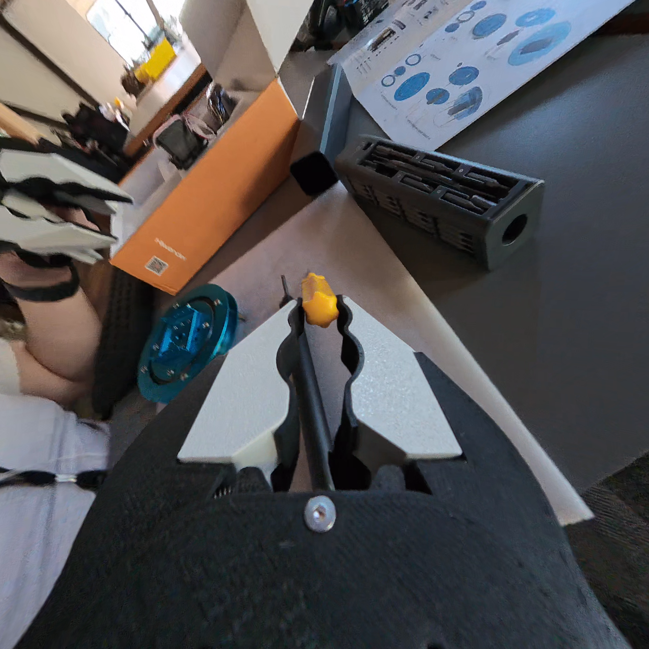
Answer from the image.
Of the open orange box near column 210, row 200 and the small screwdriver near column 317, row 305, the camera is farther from the open orange box.
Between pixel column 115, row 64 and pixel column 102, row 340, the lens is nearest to pixel column 102, row 340.
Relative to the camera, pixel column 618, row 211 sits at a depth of 14.8cm.
